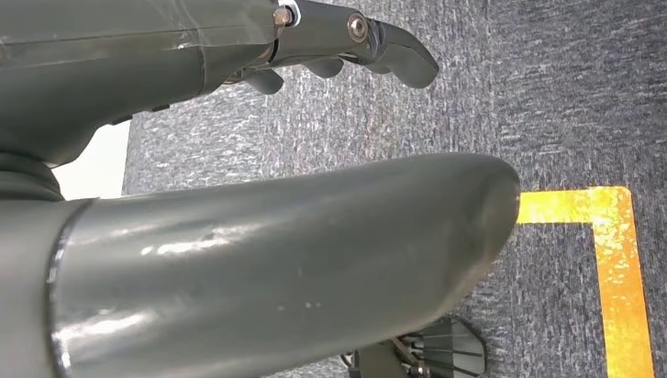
Input: Find a yellow floor marking. Give the pixel, then the depth in inches. (Use NOT_FOUND if it's out of view.)
Output: <617, 268>, 16.3 inches
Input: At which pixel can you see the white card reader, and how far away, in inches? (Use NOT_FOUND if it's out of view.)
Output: NOT_FOUND
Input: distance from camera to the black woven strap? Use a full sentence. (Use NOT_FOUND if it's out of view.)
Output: NOT_FOUND
Input: How far from the camera would you say the spot at pixel <539, 183> is? Use a full sentence.
Output: As far as I can tell, the spot at pixel <539, 183> is 17.9 inches from the camera.
